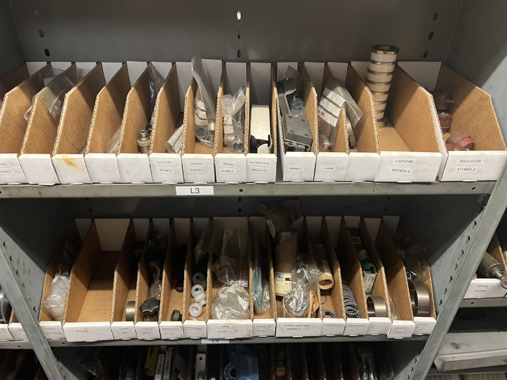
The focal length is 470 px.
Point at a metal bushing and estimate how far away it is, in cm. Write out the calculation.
Location: (419, 298)
Edges: (415, 280), (423, 316)
Span in the image = sqrt((423 - 415)^2 + (316 - 280)^2) = 37 px
Physical span: about 8.3 cm
Distance from the camera = focal length * physical span / span in the image = 470 * 8.3 / 37 = 105.4 cm
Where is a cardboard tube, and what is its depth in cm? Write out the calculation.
Location: (285, 265)
Edges: (280, 295), (294, 233)
Span in the image = sqrt((294 - 280)^2 + (295 - 233)^2) = 64 px
Physical span: about 15.6 cm
Distance from the camera = focal length * physical span / span in the image = 470 * 15.6 / 64 = 114.6 cm
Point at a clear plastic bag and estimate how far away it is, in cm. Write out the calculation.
Location: (203, 104)
Edges: (198, 57), (209, 146)
Span in the image = sqrt((209 - 198)^2 + (146 - 57)^2) = 90 px
Physical span: about 19.2 cm
Distance from the camera = focal length * physical span / span in the image = 470 * 19.2 / 90 = 100.3 cm
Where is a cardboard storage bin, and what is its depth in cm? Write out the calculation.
Location: (97, 279)
Edges: (79, 340), (114, 219)
Span in the image = sqrt((114 - 79)^2 + (340 - 219)^2) = 126 px
Physical span: about 31.2 cm
Distance from the camera = focal length * physical span / span in the image = 470 * 31.2 / 126 = 116.4 cm
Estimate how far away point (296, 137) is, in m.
0.890
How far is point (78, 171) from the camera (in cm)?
85.4
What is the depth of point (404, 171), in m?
0.875
